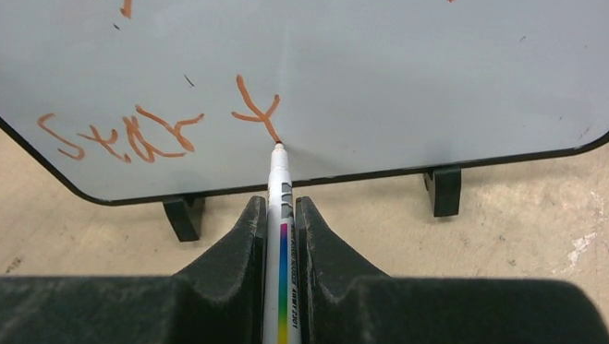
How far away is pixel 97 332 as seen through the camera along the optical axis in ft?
0.106

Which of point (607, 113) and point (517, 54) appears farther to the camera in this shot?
point (607, 113)

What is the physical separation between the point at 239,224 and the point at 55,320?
9.9cm

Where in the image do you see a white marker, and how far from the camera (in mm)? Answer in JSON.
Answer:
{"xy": [279, 185], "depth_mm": 159}

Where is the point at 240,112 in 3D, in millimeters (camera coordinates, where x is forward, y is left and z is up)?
(186, 30, 28)

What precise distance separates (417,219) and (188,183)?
5.19 inches

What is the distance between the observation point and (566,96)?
0.577ft

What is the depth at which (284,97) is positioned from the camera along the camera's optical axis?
178mm

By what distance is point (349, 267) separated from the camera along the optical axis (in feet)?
0.309

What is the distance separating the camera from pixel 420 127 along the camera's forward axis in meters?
0.192

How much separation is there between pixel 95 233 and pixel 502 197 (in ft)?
0.844

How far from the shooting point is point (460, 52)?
0.520 feet

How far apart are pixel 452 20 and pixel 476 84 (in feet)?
0.114

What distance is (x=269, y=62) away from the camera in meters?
0.163

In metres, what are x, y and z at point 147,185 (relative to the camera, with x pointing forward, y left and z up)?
(0.233, 0.093, -0.008)

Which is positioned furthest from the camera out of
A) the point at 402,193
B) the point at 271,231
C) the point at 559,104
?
the point at 402,193

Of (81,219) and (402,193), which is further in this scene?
(81,219)

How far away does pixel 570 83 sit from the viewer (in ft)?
0.558
